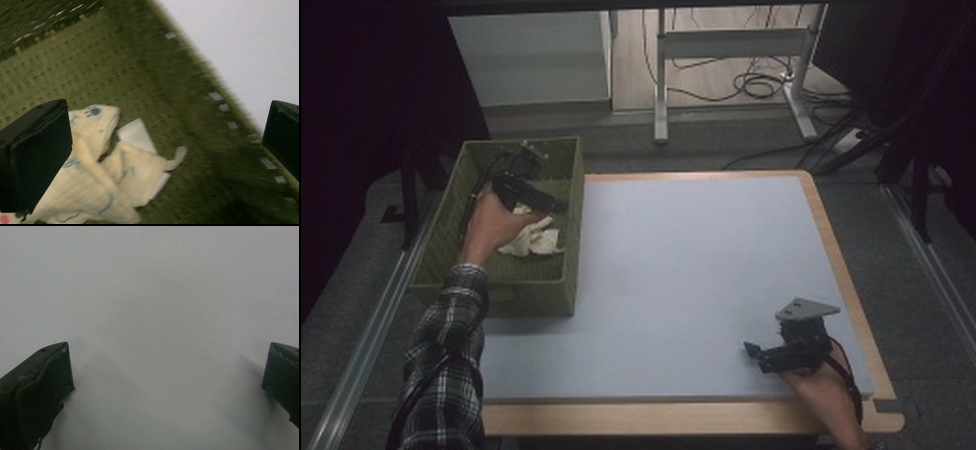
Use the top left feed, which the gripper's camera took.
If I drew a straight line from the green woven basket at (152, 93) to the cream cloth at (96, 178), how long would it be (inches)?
They're about 4.4 in apart.
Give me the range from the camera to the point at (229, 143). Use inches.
5.9 in from the camera.
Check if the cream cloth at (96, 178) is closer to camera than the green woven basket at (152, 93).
yes
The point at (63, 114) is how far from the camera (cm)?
8.9 cm from the camera.
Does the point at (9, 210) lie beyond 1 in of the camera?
yes
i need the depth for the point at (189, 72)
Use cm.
I'd estimate 14.4 cm.
